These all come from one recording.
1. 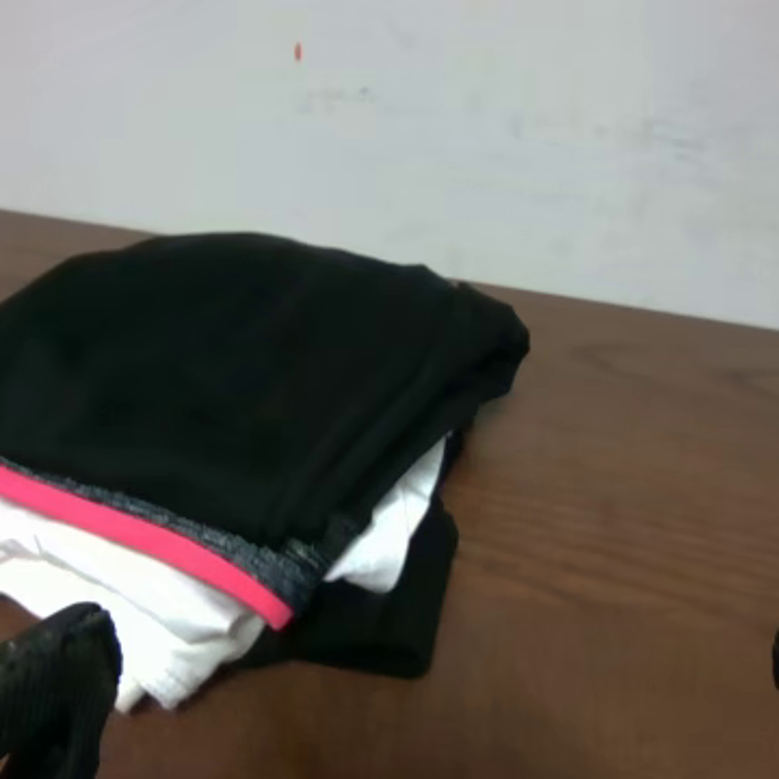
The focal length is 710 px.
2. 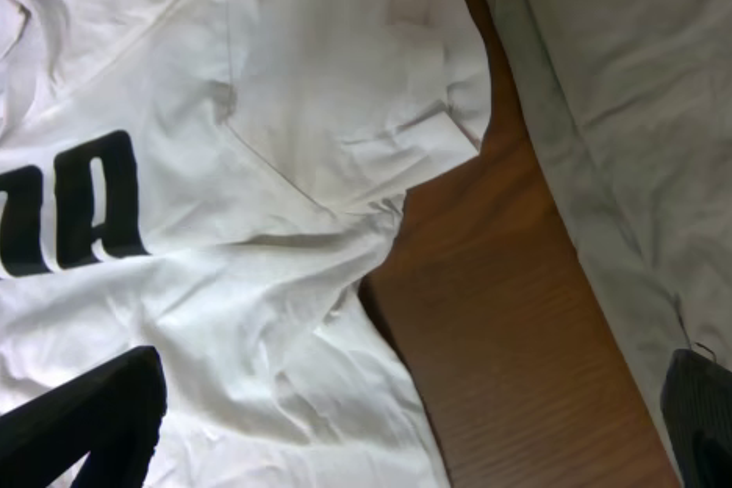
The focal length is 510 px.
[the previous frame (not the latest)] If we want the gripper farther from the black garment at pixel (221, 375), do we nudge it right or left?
Right

